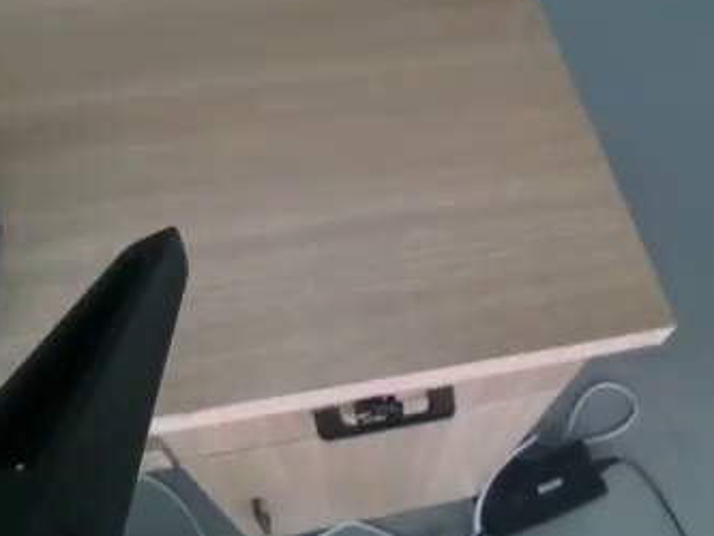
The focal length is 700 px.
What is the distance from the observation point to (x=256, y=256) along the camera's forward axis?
18.93 inches

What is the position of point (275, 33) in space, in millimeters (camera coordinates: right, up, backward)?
(-66, 193, -584)

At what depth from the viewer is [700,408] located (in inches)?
48.44

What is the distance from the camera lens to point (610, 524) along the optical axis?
1129 mm

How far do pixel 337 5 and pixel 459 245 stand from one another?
253 mm

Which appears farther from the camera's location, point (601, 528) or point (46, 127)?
point (601, 528)

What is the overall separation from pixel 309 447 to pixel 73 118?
0.32 meters

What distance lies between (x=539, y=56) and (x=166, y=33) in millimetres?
308

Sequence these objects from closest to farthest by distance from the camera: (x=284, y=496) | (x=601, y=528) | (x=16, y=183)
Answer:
(x=16, y=183)
(x=284, y=496)
(x=601, y=528)

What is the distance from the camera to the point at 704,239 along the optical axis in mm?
1376

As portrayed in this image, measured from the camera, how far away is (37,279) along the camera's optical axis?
46.7 centimetres

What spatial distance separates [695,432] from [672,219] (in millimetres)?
433

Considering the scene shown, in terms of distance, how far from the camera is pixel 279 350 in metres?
0.45

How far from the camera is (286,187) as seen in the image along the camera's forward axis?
0.51 metres

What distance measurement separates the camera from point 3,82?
1.798 ft

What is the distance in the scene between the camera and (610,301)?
47.4cm

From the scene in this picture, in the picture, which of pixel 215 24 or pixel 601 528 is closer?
pixel 215 24

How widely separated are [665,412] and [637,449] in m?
0.09

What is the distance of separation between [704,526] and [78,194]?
3.647 ft

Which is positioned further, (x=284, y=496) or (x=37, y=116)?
(x=284, y=496)

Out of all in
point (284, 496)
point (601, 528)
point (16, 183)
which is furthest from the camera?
point (601, 528)

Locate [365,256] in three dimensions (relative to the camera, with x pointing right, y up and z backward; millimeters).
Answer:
(6, 8, -484)

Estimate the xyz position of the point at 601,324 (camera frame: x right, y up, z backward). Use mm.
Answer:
(165, -38, -466)
